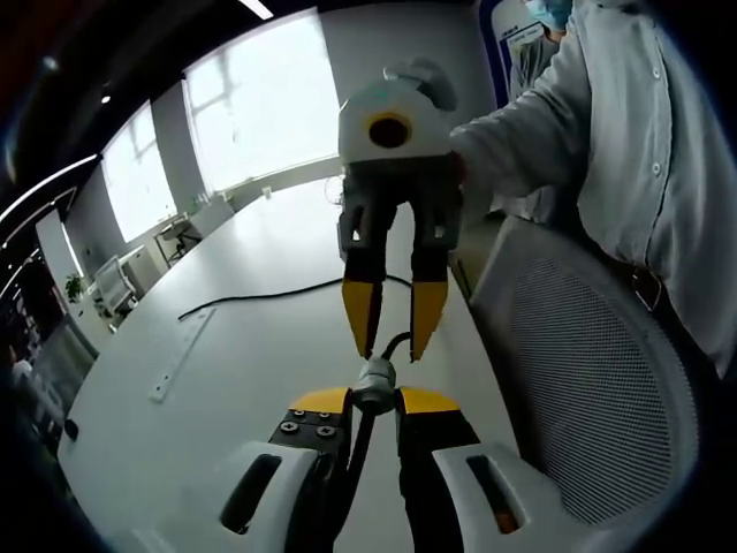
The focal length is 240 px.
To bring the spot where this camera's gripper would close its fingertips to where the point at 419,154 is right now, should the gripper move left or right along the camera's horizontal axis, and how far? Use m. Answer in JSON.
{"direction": "right", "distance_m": 0.027}

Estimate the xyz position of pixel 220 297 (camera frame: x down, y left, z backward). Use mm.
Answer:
(53, 414, -568)

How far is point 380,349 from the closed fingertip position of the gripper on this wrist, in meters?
0.240

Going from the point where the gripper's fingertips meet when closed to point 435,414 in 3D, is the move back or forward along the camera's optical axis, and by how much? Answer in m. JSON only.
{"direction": "back", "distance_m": 0.033}

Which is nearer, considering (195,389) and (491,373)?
(491,373)

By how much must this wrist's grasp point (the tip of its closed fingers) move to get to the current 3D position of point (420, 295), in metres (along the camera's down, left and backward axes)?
(-0.048, -0.025, -0.025)

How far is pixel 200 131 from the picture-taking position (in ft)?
6.363

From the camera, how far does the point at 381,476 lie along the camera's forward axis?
0.195 meters

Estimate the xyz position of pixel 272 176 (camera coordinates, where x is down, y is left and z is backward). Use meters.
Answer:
(-1.059, 1.050, -2.233)

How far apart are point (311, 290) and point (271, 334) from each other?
0.138 meters

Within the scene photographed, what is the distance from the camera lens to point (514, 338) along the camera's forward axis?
0.929 ft

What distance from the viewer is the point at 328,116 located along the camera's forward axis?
191.8 cm

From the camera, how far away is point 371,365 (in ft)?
0.413

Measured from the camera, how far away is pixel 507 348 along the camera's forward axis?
293 millimetres

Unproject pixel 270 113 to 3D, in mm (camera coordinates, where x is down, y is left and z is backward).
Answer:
(-1663, 1039, -1885)

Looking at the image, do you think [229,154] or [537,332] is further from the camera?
[229,154]

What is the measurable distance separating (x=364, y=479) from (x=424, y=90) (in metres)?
0.346

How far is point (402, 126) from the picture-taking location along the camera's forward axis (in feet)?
0.406

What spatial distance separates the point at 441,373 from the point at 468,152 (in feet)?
0.878

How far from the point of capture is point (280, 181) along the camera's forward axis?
2.258 metres

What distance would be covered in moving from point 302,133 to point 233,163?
2.942ft

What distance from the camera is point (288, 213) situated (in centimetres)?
113.7

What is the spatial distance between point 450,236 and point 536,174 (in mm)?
202

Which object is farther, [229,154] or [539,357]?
[229,154]

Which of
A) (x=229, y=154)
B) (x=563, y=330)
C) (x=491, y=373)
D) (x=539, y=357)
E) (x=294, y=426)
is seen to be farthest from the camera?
(x=229, y=154)

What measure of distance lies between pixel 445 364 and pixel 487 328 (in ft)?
0.324

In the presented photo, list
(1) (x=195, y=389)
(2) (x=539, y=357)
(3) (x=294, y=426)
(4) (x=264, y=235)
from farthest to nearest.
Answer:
1. (4) (x=264, y=235)
2. (1) (x=195, y=389)
3. (2) (x=539, y=357)
4. (3) (x=294, y=426)
